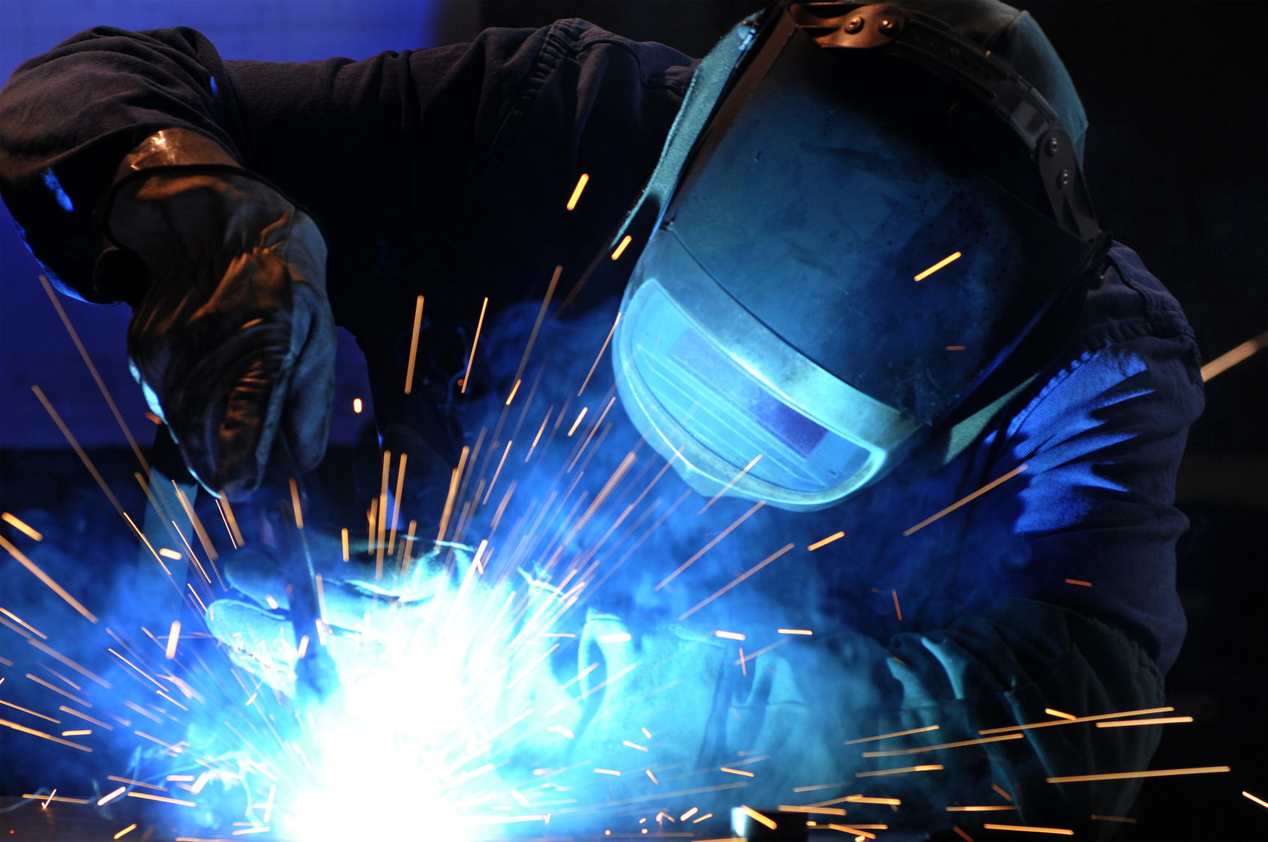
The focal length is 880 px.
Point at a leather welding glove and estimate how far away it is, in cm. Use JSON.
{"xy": [221, 307], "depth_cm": 56.6}
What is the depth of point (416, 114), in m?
0.843
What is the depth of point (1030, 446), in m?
0.806
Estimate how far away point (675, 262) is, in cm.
68.0
